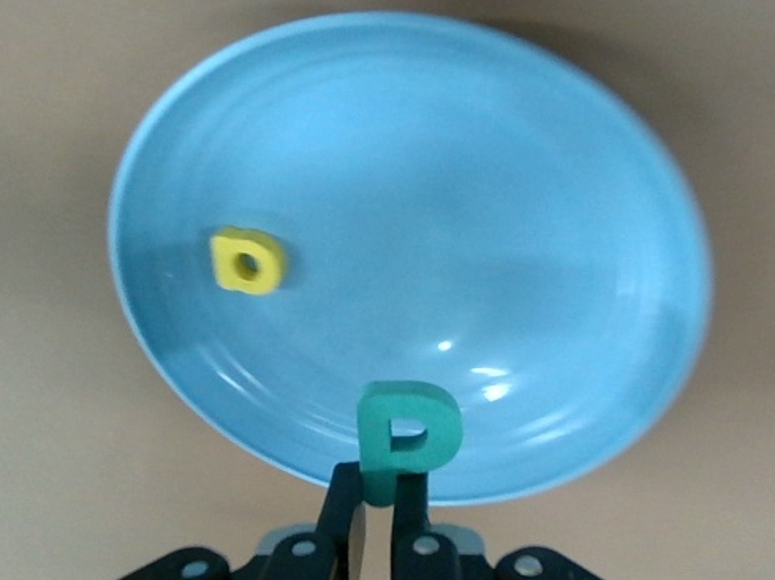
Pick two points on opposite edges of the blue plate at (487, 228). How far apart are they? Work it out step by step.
True span ≈ 19.0 cm
Edge pixels: (111, 205), (708, 305)
Apparent span = √((708 - 111)² + (305 - 205)²) = 605 px
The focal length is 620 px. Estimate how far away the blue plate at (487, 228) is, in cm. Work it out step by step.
Distance from the camera = focal length × true span / apparent span = 620 × 19.0 / 605 = 19.5 cm
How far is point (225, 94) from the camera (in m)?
0.179
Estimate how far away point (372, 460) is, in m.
0.143
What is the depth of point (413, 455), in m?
0.142
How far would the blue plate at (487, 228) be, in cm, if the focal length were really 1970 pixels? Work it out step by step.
Distance from the camera = focal length × true span / apparent span = 1970 × 19.0 / 605 = 61.9 cm
